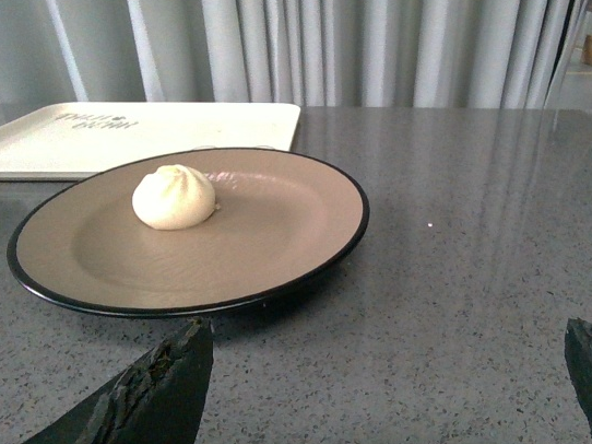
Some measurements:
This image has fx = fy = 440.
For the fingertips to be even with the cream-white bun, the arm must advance 19.9 cm.
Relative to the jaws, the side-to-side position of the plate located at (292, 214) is 4.9 cm left.
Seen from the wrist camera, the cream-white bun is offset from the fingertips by 12.9 cm left.
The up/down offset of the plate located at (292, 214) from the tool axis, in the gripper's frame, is 8.5 cm down.
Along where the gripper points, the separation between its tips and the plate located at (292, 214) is 22.0 cm.
